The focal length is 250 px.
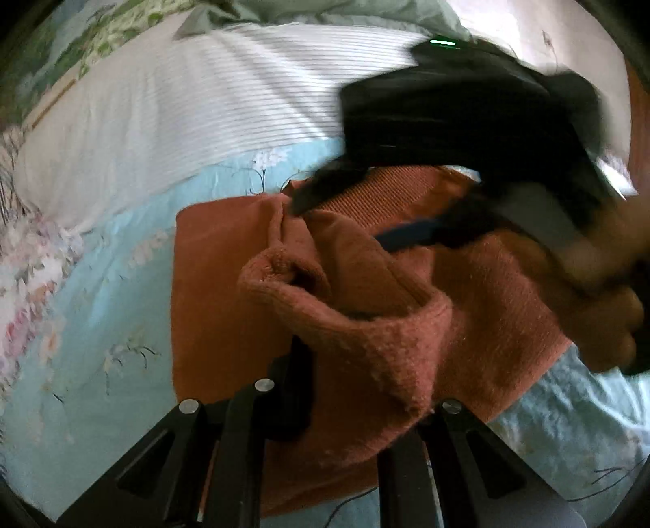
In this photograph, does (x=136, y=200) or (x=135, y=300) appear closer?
(x=135, y=300)

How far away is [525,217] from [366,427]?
9.6cm

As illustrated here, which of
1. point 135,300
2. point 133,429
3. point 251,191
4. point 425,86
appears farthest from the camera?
point 251,191

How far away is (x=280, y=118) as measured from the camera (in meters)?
0.391

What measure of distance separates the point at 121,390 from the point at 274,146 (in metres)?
0.442

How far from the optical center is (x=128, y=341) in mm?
191

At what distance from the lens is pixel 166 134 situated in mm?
335

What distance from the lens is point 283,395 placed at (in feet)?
0.256

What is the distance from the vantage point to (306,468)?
6.8 cm

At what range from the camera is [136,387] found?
153mm

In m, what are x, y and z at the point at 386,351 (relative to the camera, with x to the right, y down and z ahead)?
(0.019, 0.022, 0.066)

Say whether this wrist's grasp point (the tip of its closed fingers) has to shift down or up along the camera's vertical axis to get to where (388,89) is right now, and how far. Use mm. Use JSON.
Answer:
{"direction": "up", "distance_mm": 102}

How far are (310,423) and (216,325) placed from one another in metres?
0.096

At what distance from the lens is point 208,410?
0.235 feet

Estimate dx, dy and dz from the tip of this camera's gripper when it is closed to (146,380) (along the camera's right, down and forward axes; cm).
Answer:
(-14.4, 5.5, 2.7)

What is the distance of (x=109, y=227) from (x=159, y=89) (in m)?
0.284

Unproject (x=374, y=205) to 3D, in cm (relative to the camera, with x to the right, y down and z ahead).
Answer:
(4.2, -5.2, 18.6)

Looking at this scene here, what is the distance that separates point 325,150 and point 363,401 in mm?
421

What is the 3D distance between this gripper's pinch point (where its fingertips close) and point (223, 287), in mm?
76

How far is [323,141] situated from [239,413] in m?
0.470

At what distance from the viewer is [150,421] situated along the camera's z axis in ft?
0.429

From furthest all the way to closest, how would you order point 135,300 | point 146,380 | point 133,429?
point 135,300
point 146,380
point 133,429

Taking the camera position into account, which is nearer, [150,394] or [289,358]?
[289,358]

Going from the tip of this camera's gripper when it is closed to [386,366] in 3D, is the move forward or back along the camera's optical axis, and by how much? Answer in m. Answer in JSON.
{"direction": "back", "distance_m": 0.065}

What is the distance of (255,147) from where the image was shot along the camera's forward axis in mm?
408

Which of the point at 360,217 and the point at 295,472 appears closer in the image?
the point at 295,472

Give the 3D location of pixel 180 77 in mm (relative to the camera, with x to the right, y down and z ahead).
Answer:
(-239, -334, 281)
